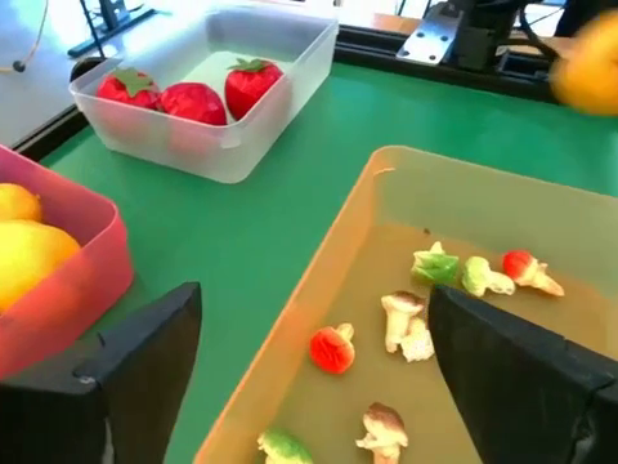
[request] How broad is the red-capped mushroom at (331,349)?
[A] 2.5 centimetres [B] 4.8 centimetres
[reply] [A] 2.5 centimetres
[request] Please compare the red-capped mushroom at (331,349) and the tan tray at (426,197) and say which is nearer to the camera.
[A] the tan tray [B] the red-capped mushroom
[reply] [B] the red-capped mushroom
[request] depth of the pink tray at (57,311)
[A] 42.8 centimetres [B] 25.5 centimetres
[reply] [B] 25.5 centimetres
